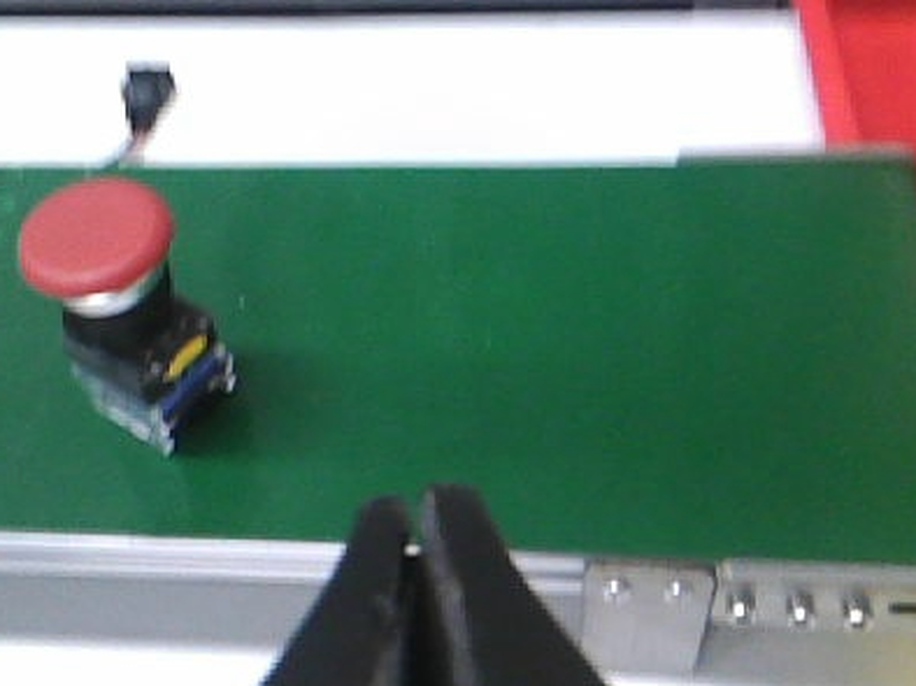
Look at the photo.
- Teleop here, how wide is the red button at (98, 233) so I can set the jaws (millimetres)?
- Roughly 39 millimetres.
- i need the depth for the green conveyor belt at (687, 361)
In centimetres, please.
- Roughly 33.4 centimetres.
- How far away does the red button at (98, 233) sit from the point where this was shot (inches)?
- Roughly 11.5 inches.
